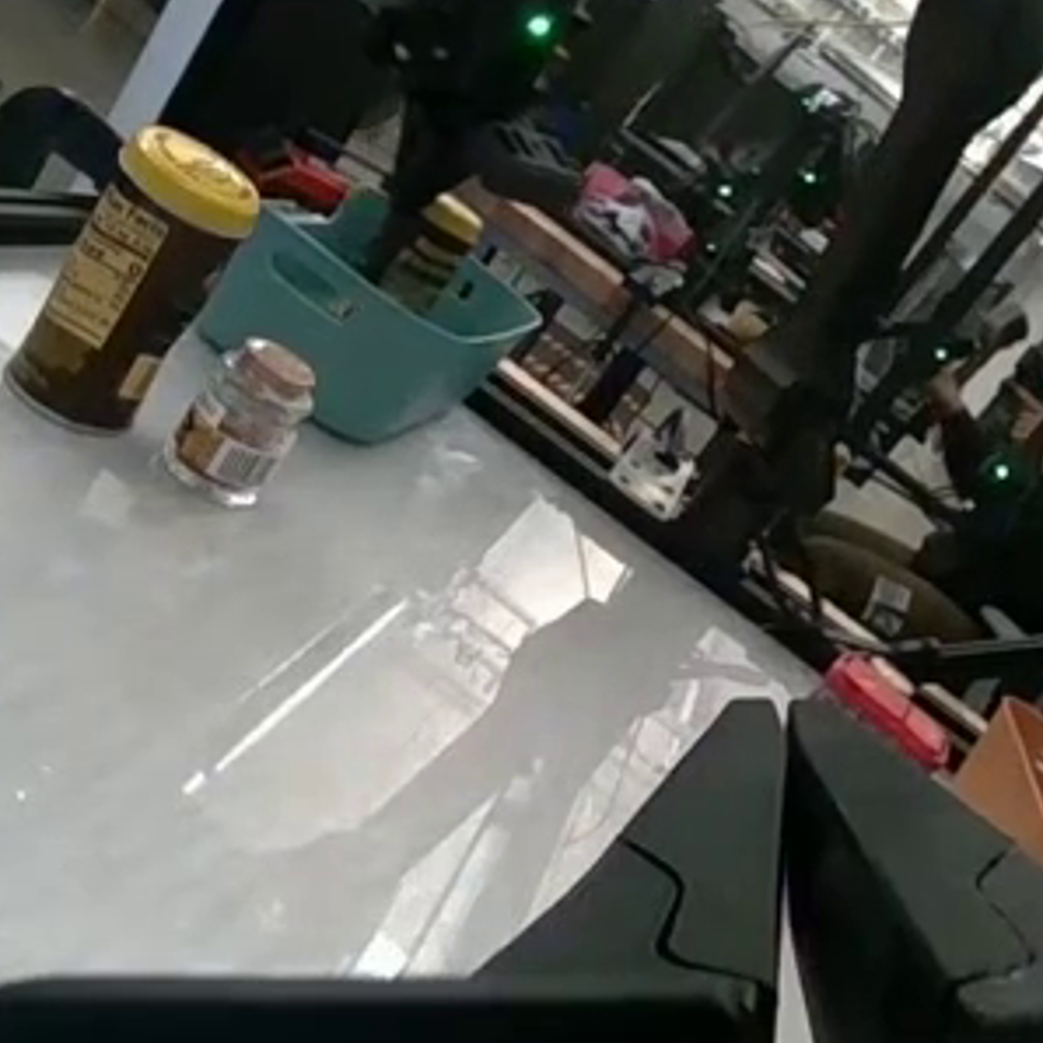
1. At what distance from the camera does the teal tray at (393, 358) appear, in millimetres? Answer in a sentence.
The camera is separated from the teal tray at (393, 358) by 555 mm.
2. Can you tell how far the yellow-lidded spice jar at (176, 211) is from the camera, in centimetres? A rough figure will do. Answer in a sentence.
From where the picture was taken, the yellow-lidded spice jar at (176, 211) is about 40 cm away.
